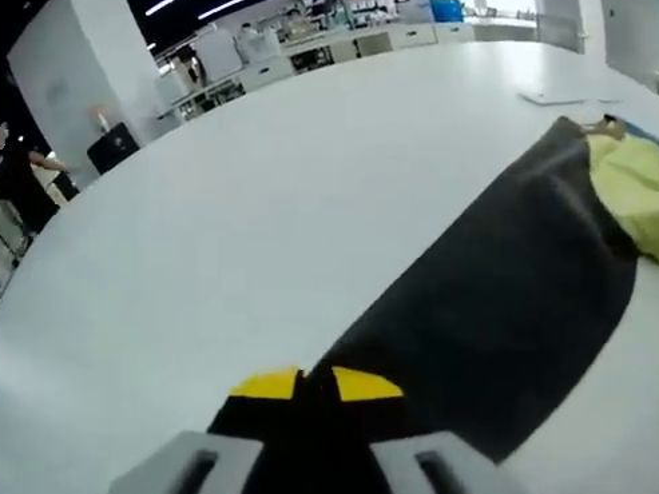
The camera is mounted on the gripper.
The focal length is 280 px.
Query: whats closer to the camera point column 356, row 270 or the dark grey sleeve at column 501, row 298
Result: The dark grey sleeve at column 501, row 298.
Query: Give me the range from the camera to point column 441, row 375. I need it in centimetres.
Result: 11.5 centimetres, roughly.
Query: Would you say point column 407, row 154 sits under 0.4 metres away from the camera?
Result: Yes.
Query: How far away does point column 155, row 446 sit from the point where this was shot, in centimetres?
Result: It's roughly 11.8 centimetres from the lens.
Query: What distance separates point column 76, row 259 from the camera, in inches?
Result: I'd say 14.0 inches.
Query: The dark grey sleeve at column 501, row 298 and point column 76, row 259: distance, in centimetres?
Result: approx 58.9 centimetres
